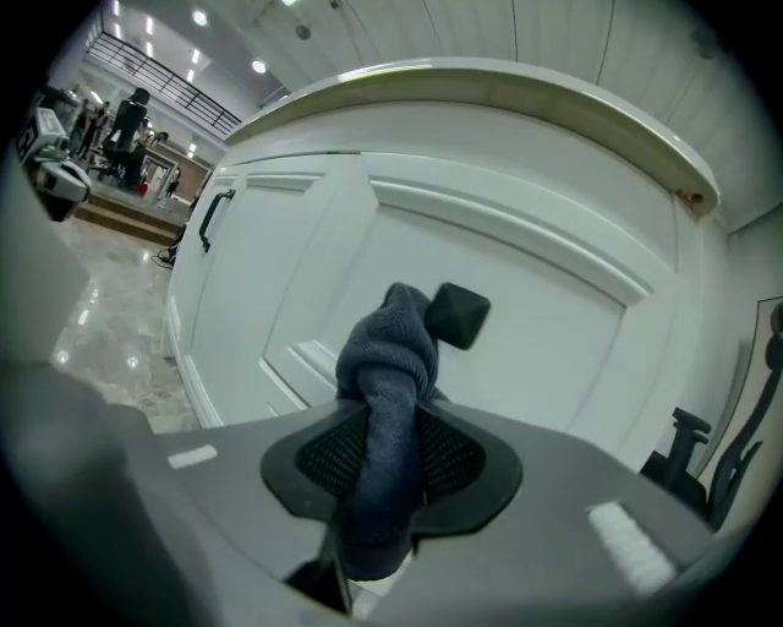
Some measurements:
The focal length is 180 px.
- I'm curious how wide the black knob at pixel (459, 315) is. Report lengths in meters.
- 0.03 meters.
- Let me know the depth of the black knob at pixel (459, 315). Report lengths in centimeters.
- 9 centimeters.
